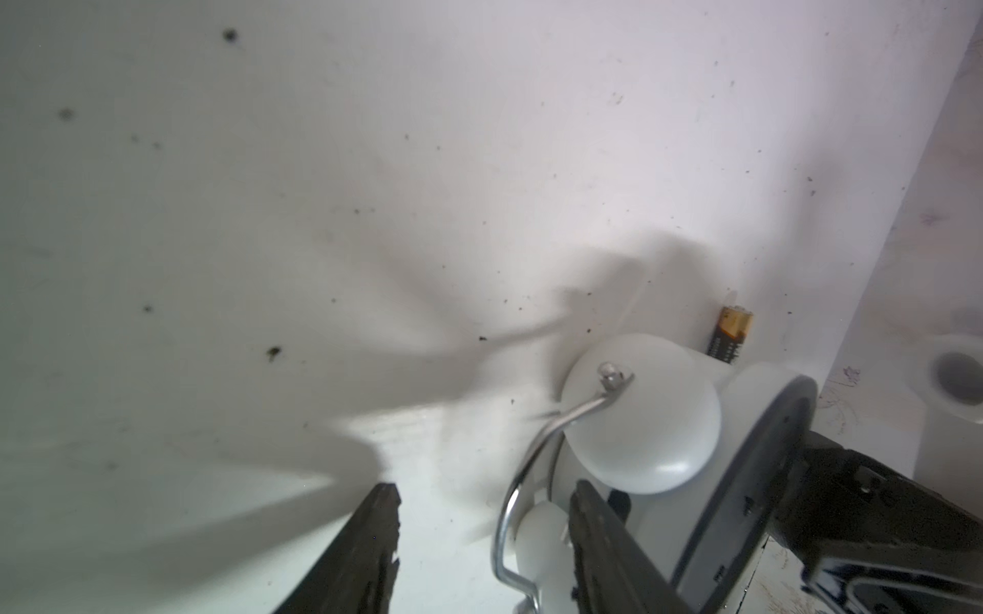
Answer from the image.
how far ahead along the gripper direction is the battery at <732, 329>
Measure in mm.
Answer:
102 mm forward.
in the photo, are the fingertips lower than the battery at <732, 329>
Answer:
Yes.
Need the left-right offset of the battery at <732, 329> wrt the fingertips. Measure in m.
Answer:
Should be 0.137 m to the right.
